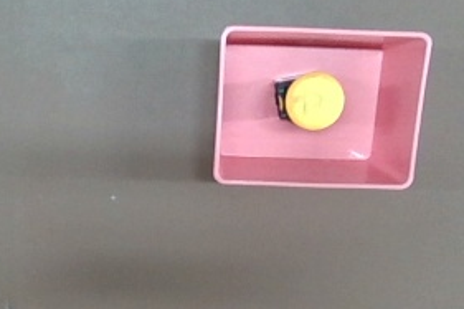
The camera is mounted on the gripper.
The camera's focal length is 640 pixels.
Input: Give me the width of the yellow button near column 314, row 96, please. Roughly is fine.
Output: 40 millimetres
Input: Range to the yellow button near column 314, row 96? Roughly is fine.
Output: 428 millimetres
